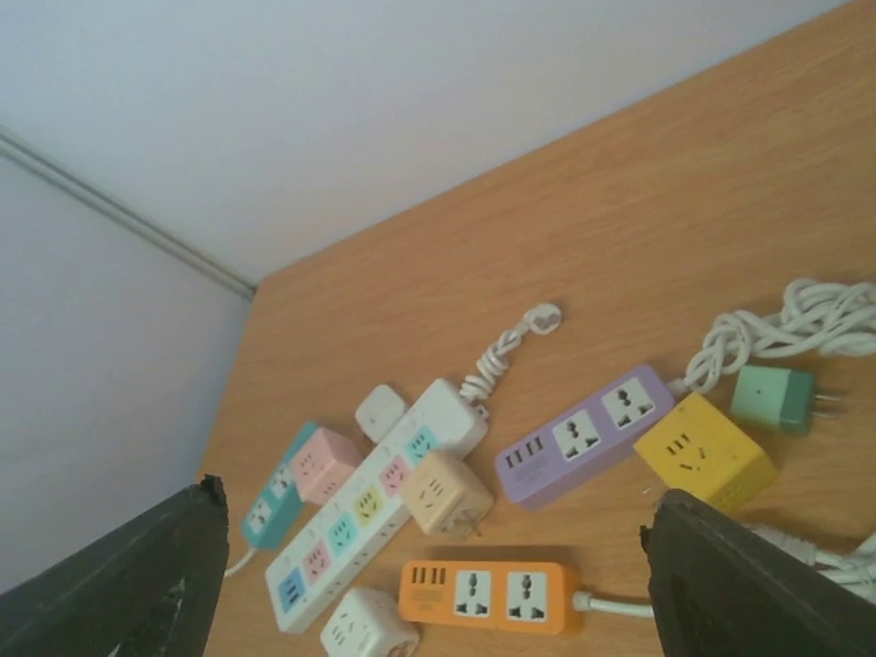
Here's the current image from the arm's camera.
The purple power strip measures 2.2 inches across.
From one end to the other, the purple power strip is roughly 6.1 inches.
Checking the purple power strip against the plug located at x=701, y=455, the one with less depth is the plug.
Seen from the camera, the white cube located at x=366, y=626 lies at a depth of 17.6 inches.
